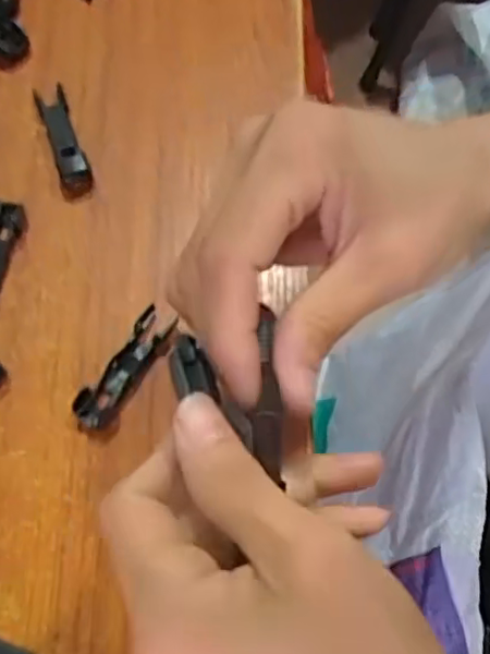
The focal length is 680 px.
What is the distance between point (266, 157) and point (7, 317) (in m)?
0.155

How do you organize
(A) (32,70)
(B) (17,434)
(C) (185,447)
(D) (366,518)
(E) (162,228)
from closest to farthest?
(C) (185,447) → (D) (366,518) → (B) (17,434) → (E) (162,228) → (A) (32,70)

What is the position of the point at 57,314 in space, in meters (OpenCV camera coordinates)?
(-0.079, -0.004, 0.292)

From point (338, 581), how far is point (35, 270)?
0.204m

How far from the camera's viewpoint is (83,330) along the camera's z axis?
0.290 metres

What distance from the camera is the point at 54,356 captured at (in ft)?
0.930

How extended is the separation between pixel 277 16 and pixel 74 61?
0.325 feet

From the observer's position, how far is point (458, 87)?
981mm

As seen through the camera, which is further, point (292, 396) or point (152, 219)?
point (152, 219)

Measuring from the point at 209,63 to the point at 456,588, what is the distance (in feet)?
0.891

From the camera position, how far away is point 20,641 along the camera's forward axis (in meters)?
0.237

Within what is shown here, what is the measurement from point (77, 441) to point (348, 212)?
143 millimetres

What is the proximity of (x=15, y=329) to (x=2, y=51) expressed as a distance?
0.455ft

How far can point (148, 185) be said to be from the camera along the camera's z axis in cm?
31.3

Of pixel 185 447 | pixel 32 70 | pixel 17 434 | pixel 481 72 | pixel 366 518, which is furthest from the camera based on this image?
pixel 481 72

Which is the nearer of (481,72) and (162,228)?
(162,228)

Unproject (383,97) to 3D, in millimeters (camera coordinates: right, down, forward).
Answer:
(216, -347, 1108)

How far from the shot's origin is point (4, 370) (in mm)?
278

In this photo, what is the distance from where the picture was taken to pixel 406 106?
104.9 centimetres

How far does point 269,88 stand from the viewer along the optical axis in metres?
0.336

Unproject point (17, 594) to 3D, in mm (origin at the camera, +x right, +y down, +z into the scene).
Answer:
(-85, 100, 244)

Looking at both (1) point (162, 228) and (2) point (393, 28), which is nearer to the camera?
(1) point (162, 228)

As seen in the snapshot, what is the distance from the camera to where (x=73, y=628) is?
23.8 centimetres
